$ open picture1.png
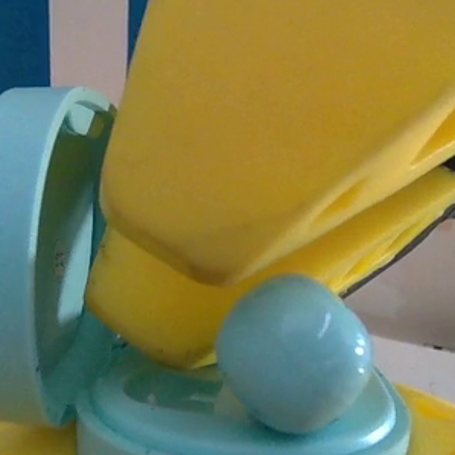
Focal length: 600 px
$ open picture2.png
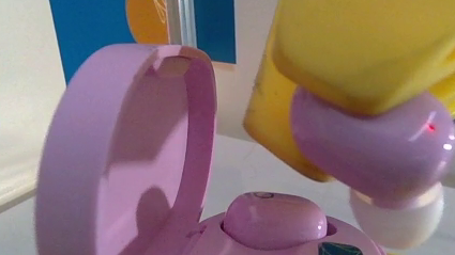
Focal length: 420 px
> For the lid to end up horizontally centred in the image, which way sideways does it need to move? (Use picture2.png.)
right
